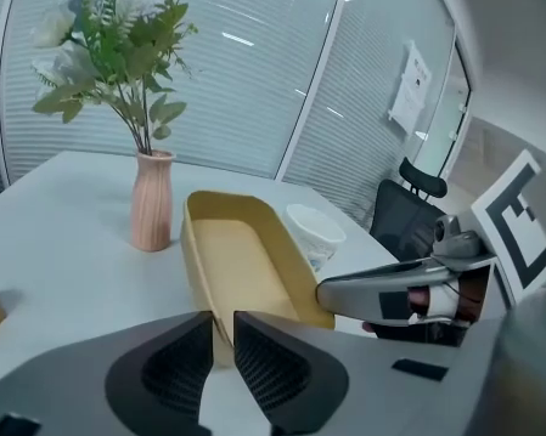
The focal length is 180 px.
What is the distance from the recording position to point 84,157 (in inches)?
13.39

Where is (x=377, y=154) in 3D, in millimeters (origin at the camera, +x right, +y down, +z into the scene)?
(619, -361, 1024)

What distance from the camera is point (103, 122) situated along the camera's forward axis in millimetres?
363

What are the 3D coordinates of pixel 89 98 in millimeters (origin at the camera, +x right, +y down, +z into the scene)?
(-173, -125, 105)

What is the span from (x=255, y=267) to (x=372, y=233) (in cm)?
101.0

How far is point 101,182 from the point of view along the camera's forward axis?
0.282m

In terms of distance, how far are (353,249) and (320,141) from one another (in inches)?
20.37

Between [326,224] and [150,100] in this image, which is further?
[326,224]

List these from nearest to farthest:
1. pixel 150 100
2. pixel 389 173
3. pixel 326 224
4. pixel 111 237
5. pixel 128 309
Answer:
pixel 128 309 < pixel 150 100 < pixel 111 237 < pixel 326 224 < pixel 389 173

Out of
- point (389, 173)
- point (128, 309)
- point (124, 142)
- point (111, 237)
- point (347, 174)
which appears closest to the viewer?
point (128, 309)

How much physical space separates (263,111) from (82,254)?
655 millimetres

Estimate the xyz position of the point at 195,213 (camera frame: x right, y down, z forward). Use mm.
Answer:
(-79, -5, 175)

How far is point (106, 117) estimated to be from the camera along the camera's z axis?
361 mm

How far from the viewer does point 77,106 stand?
113 mm

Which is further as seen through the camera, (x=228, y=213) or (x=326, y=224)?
(x=326, y=224)

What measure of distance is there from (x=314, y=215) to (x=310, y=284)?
0.172 metres

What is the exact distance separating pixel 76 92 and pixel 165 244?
213 mm

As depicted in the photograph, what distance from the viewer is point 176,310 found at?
6.36 inches

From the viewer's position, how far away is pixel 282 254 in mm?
196

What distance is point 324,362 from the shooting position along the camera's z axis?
0.186 feet

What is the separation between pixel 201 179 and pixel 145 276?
0.368 m

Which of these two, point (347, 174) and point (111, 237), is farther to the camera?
point (347, 174)

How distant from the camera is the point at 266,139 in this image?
66.5 cm
